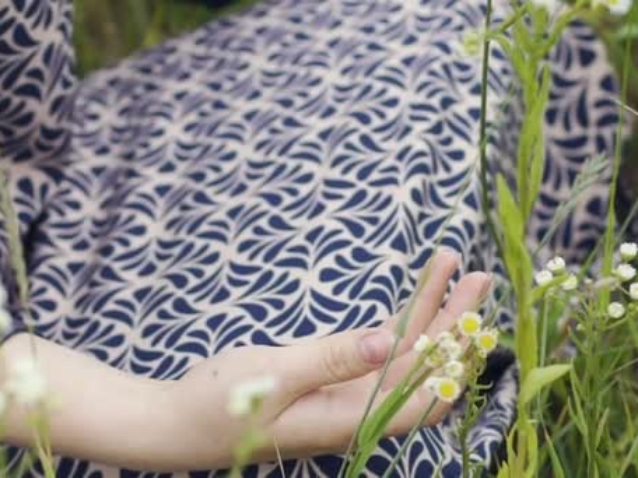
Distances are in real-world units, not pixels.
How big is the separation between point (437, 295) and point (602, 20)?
27.5 inches

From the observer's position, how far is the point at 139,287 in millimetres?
885

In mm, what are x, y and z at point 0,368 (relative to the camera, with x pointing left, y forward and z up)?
(194, 684, -79)

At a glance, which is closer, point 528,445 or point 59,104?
point 528,445

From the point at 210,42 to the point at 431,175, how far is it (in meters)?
0.33

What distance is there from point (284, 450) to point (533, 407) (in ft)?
0.63

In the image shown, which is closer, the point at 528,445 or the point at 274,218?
the point at 528,445

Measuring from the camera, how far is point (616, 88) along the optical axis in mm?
1107

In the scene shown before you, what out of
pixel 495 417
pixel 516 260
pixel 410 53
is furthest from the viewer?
pixel 410 53

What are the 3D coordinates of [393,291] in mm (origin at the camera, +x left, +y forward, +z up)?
(-54, 804, -38)

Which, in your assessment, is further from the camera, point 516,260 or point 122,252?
point 122,252

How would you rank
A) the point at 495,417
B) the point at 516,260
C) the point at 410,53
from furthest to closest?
the point at 410,53
the point at 495,417
the point at 516,260

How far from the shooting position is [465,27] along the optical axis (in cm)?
103

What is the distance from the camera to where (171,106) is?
1053 mm

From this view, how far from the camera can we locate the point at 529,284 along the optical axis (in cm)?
55

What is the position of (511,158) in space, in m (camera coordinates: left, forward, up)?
(-0.18, 1.04, 0.08)

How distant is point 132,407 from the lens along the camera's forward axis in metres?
0.70

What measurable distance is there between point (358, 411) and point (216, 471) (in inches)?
4.3

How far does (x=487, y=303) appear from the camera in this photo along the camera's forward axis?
87 centimetres

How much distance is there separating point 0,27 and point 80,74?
0.57 meters

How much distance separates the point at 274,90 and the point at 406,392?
0.50 meters

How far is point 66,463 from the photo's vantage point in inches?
30.2

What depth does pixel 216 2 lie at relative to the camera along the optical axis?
4.55 feet
